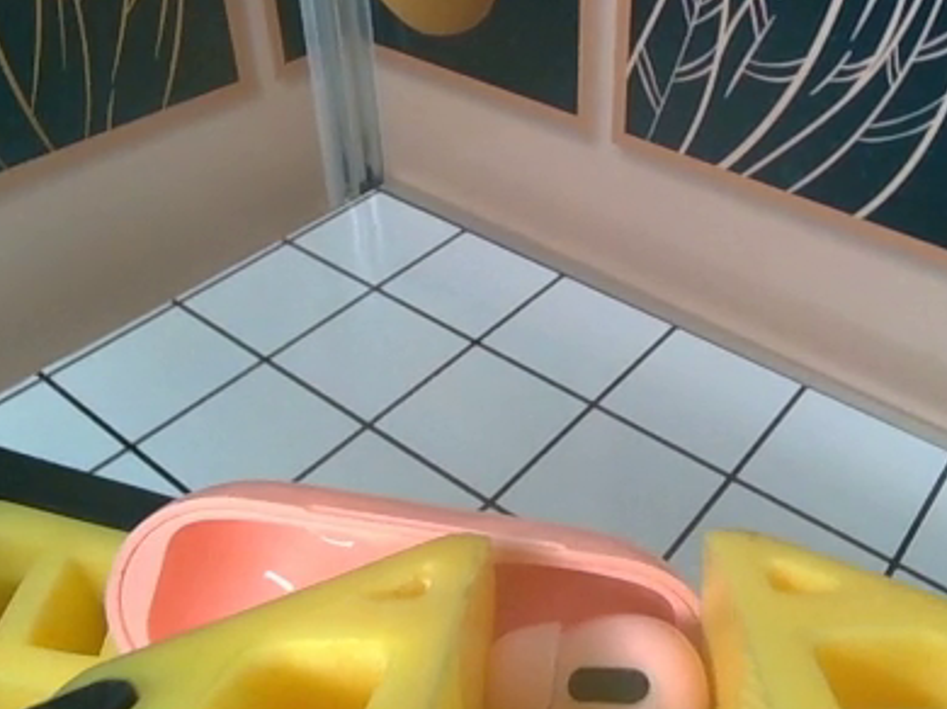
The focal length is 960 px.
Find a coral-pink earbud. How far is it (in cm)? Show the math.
Pixel: (596, 705)
Edges: (486, 706), (707, 706)
Size in the image = 707 - 486 = 221 px
True size: about 1.9 cm
Distance from the camera = focal length * true size / size in the image = 960 * 1.9 / 221 = 8.3 cm
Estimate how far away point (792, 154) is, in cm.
60.2
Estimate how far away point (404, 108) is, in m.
0.822
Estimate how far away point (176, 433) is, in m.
0.585
